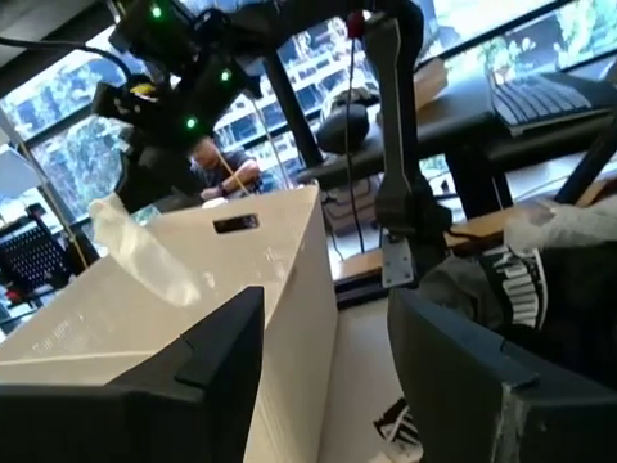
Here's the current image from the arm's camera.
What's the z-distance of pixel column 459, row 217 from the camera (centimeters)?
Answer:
Close to 96.0 cm.
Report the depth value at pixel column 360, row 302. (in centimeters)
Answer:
I'd say 68.5 cm.
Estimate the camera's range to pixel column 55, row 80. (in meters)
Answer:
Maybe 3.254 m.
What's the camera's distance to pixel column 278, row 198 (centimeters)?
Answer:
64.1 cm, roughly.
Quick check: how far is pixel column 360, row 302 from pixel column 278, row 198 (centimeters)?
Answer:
About 21.7 cm, straight-line.
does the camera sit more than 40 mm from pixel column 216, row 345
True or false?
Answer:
true
